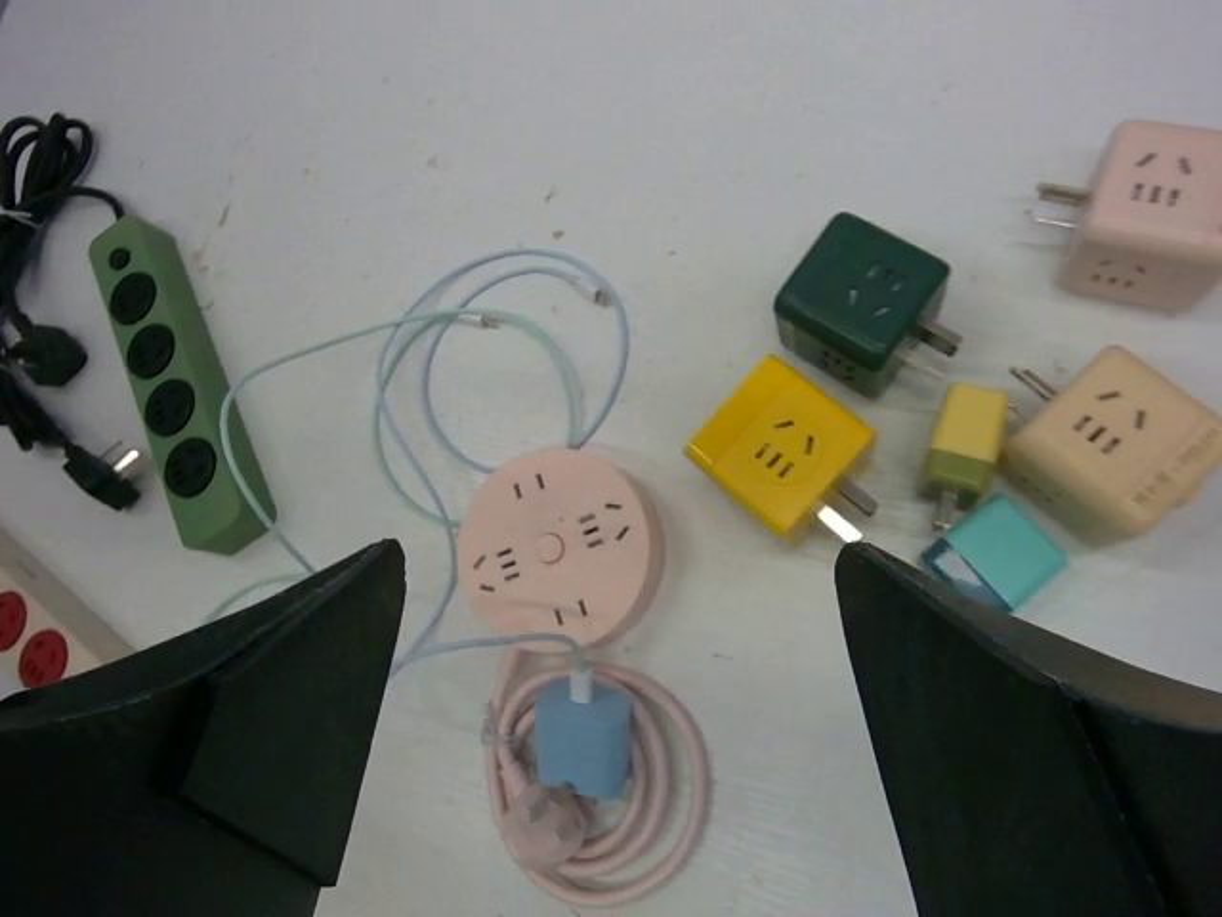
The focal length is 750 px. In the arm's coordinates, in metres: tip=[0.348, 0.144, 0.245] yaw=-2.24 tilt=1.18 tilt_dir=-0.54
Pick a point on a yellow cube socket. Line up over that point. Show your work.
Yellow cube socket: at (783, 444)
Where the gripper would land: (757, 634)
Error right in the picture ≈ 0.022 m
Error up in the picture ≈ 0.074 m
Picture right, in the arm's axes = (cos(yaw), sin(yaw)) = (cos(-2.24), sin(-2.24)) = (-0.620, -0.784)
Picture up, in the arm's axes = (-sin(yaw), cos(yaw)) = (0.784, -0.620)
Move = error right × picture right + error up × picture up = 0.022 × (-0.620, -0.784) + 0.074 × (0.784, -0.620) = (0.044, -0.063) m
New position = tip + move = (0.348, 0.144) + (0.044, -0.063) = (0.392, 0.081) m
Length of the move = √(0.044² + (-0.063)²) = 0.077 m
Lined up already (within 0.02 m)? 0.077 ≥ 0.02, so no
